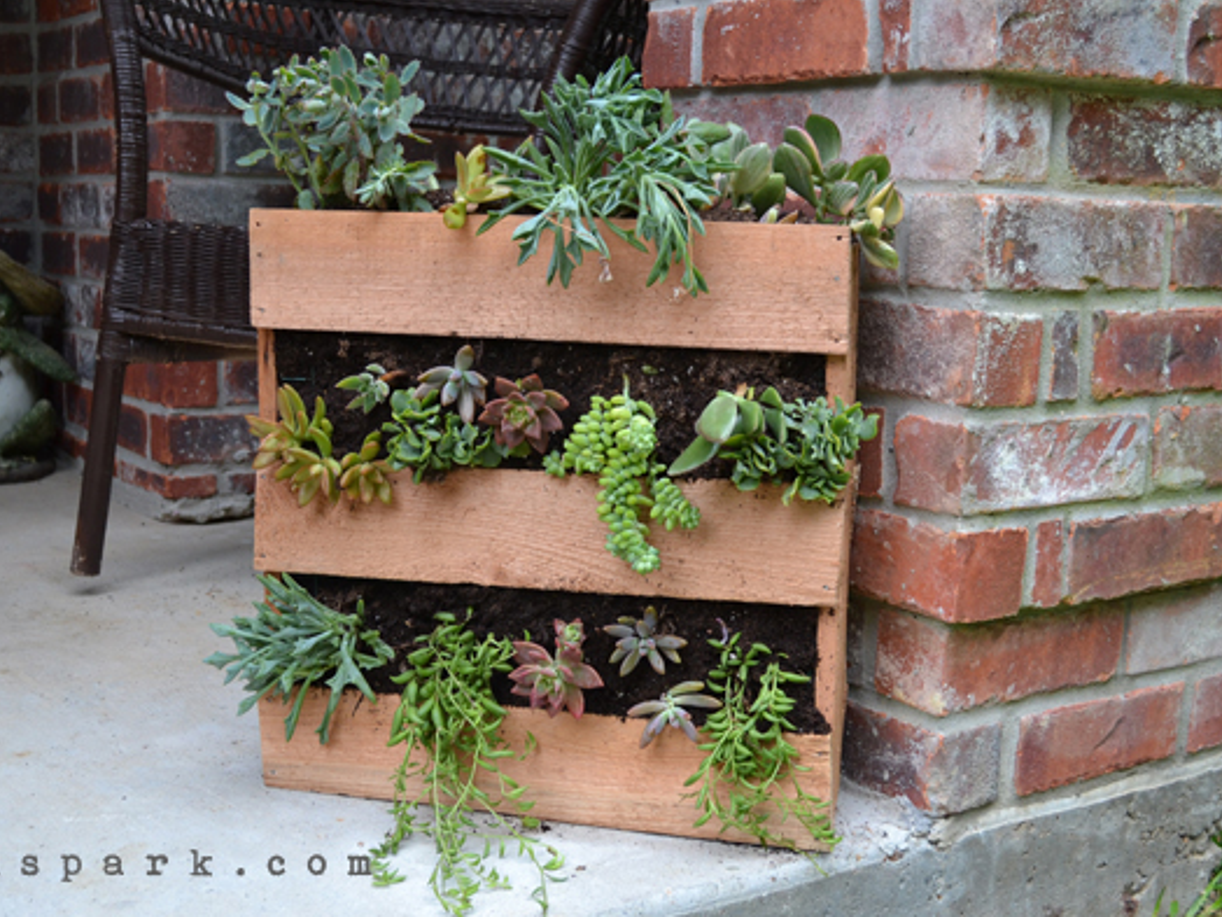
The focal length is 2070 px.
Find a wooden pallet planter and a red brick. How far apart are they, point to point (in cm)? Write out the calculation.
Wooden pallet planter: pixel (563, 514), depth ≈ 151.3 cm
Red brick: pixel (994, 656), depth ≈ 153.9 cm
Difference in the image plane ≈ 33.9 cm
Depth difference = 153.9 - 151.3 = 2.6 cm
Straight-line distance = sqrt(difference in the image plane^2 + depth difference^2) = sqrt(33.9^2 + 2.6^2) = 34.0 cm
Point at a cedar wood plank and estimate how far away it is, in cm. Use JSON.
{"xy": [549, 775], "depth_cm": 153.7}
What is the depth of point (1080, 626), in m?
1.58
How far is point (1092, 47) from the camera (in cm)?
150.0
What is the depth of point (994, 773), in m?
1.56
